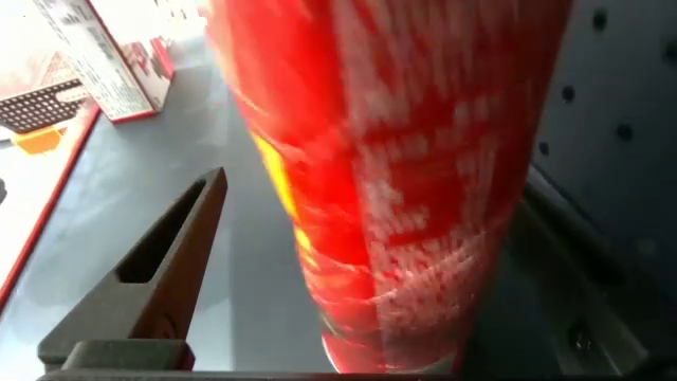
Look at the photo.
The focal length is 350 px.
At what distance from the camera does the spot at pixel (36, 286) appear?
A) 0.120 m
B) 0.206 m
B
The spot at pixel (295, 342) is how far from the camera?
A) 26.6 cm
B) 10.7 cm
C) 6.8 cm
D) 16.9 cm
D
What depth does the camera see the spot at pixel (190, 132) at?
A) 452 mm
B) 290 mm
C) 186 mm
B
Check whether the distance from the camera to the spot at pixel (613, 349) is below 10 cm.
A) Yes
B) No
A
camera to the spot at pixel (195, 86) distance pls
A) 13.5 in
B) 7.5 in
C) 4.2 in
A
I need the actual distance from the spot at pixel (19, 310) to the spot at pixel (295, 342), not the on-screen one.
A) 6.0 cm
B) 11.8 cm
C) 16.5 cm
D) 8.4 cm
C
